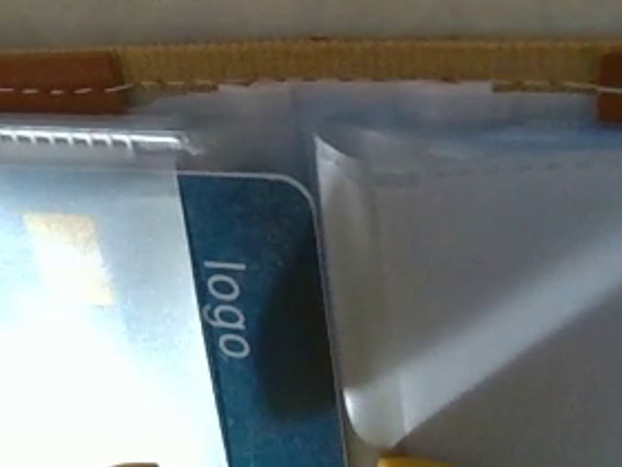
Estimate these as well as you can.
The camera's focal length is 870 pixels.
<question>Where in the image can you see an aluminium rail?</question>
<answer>not in the image</answer>
